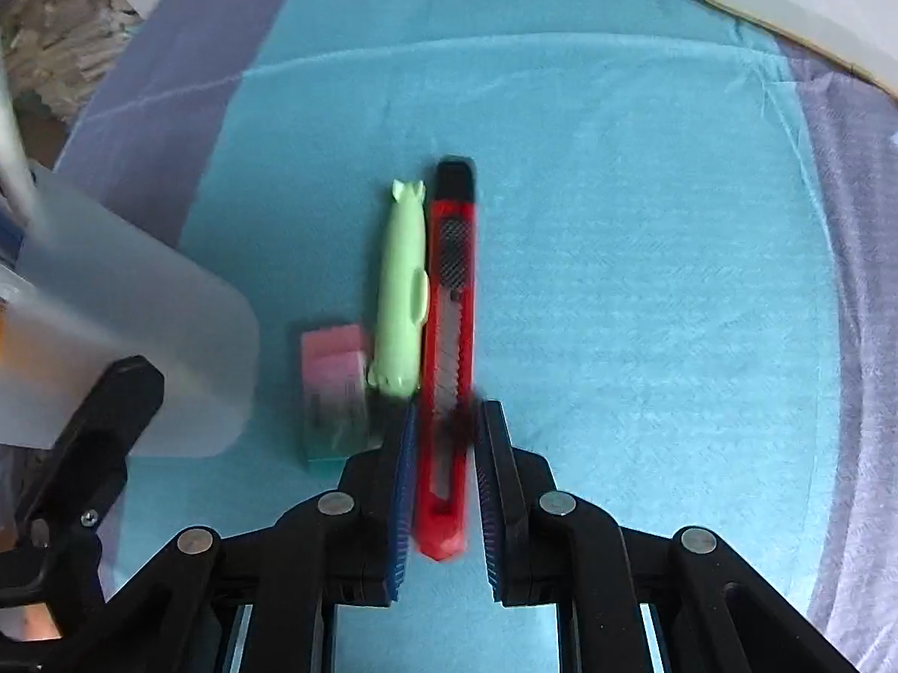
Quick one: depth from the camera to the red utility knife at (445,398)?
The camera is 12.7 cm from the red utility knife at (445,398).
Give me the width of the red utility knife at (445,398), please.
Something like 1.4 cm.
